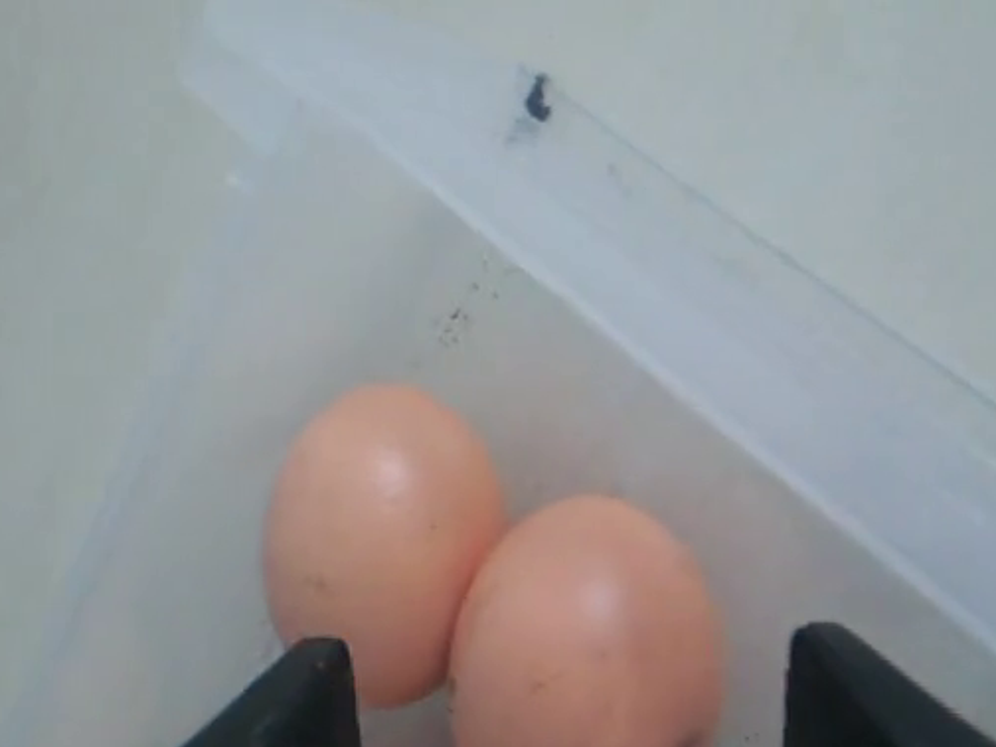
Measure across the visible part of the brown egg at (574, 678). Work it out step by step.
Real span ~ 4.0 cm
Opposite edges: (451, 678), (722, 678)
Span in pixels = 722 - 451 = 271 px
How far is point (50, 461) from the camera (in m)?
0.28
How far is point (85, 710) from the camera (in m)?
0.28
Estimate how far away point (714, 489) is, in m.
0.18
